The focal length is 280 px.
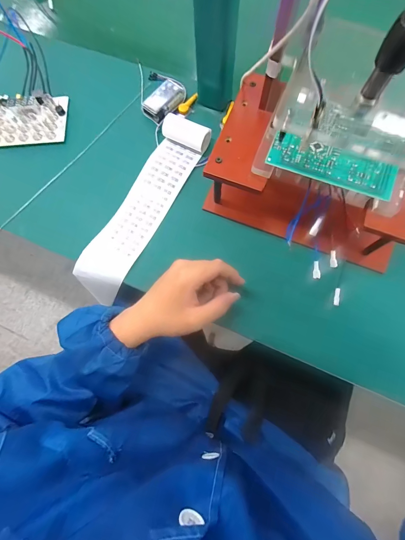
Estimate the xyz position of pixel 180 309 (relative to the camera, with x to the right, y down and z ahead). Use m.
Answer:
(-0.025, 0.043, 0.309)

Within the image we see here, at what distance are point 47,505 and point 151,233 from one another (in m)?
0.301

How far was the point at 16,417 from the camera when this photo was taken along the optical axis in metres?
0.313

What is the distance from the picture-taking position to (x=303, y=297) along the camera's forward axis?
48.2 centimetres

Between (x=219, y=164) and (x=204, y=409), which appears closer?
(x=219, y=164)

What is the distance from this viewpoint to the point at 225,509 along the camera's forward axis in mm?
228

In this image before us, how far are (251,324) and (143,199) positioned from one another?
284 millimetres

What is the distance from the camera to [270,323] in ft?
1.665

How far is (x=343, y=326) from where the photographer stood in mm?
457

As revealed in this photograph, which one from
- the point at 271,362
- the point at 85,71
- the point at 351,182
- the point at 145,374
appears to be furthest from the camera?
the point at 85,71

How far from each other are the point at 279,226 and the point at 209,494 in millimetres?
334

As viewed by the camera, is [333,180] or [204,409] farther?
[204,409]

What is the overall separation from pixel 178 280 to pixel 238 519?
0.210m

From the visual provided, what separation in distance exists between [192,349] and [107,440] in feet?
0.706

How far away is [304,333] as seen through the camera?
491mm

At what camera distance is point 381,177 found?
0.283 metres

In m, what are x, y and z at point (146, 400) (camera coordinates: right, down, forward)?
(-0.080, 0.185, 0.400)

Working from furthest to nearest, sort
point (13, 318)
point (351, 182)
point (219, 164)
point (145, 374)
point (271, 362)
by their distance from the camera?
point (13, 318), point (271, 362), point (145, 374), point (219, 164), point (351, 182)

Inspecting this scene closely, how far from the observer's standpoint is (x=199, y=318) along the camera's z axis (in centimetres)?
31.3

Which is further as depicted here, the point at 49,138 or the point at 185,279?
the point at 49,138

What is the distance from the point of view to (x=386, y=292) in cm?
41.0

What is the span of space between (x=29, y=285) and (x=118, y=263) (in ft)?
3.233

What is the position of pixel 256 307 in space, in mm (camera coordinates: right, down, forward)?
(97, 67, 506)
